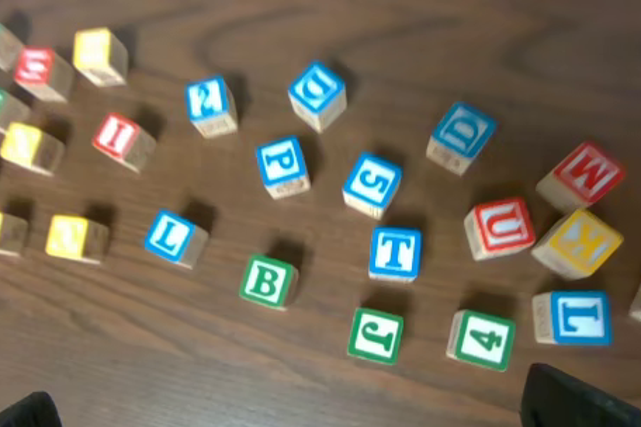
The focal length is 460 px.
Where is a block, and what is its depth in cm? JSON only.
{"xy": [581, 240], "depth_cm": 26.9}
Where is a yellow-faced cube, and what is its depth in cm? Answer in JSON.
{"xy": [78, 236], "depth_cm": 33.6}
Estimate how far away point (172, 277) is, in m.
0.348
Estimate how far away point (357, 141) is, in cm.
33.8
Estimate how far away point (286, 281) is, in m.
0.300
